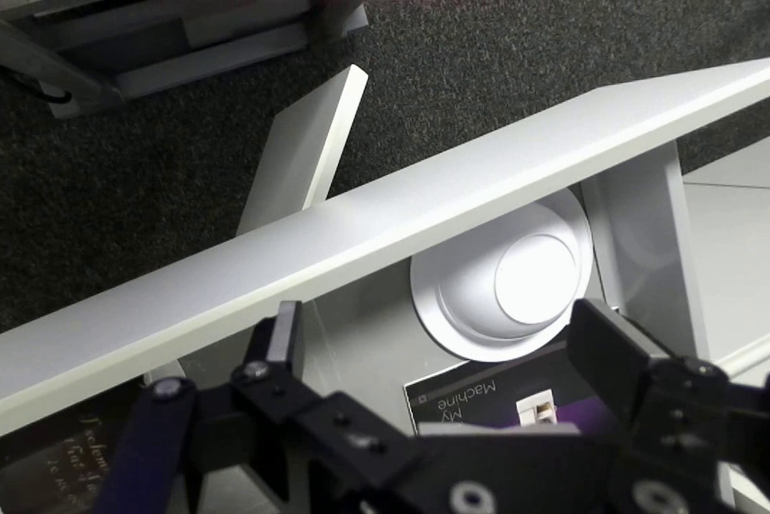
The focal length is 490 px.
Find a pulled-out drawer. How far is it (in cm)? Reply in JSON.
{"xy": [344, 235], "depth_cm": 26.2}
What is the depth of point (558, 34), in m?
1.140
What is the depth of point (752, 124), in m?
1.328
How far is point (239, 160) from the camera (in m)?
1.022
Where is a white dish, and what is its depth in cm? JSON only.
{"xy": [534, 282], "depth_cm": 36.3}
